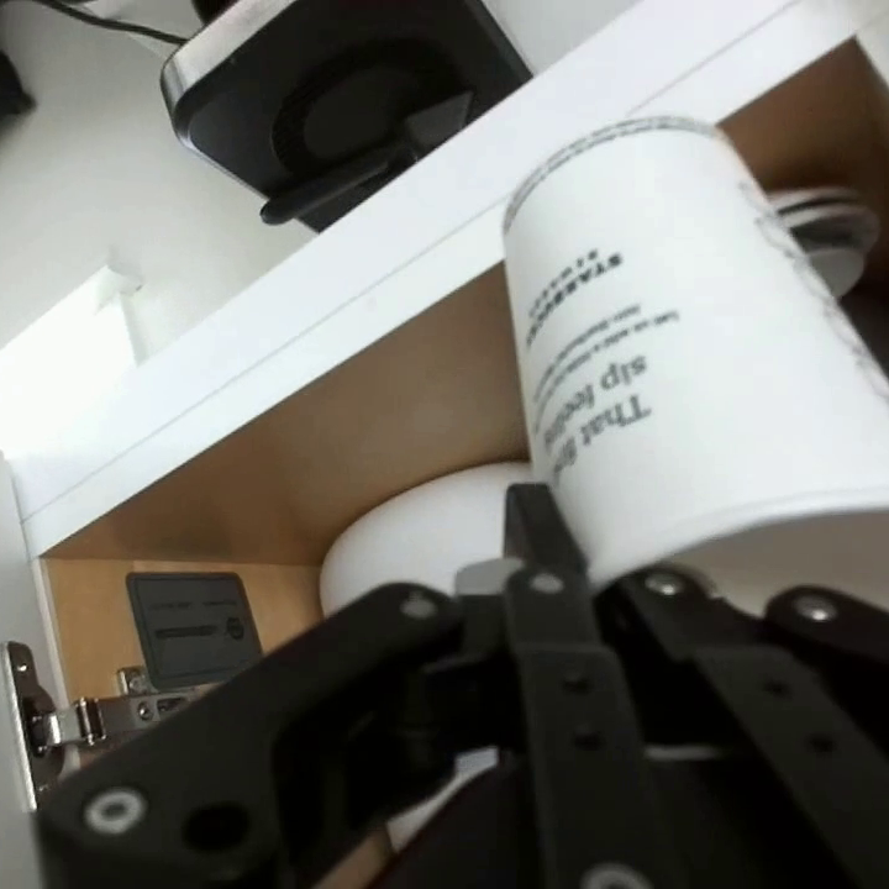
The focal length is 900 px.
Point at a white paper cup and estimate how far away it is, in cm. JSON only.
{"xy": [737, 461], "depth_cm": 13.1}
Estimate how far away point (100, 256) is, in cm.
93.0
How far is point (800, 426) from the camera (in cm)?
13.3
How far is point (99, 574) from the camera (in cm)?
41.7
